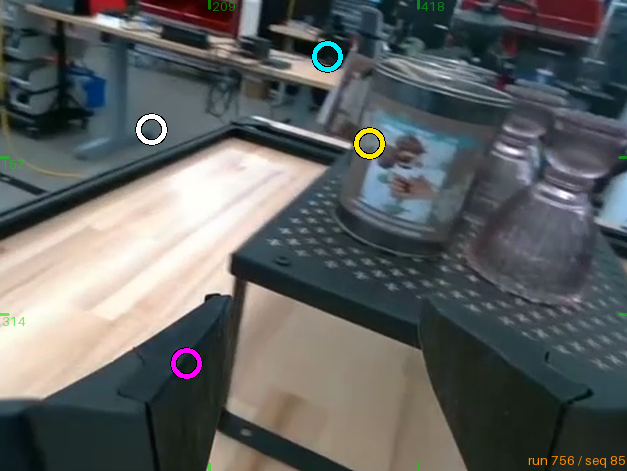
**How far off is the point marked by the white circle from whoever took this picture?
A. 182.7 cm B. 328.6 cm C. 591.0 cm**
B. 328.6 cm

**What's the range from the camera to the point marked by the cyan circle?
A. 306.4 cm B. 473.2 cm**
A. 306.4 cm

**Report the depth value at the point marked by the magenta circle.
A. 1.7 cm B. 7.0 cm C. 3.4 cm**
B. 7.0 cm

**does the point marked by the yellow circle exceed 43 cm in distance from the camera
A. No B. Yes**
A. No

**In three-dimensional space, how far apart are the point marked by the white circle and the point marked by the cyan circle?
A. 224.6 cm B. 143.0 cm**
B. 143.0 cm

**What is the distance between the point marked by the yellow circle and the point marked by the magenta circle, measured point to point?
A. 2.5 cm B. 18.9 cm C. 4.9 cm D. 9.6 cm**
B. 18.9 cm

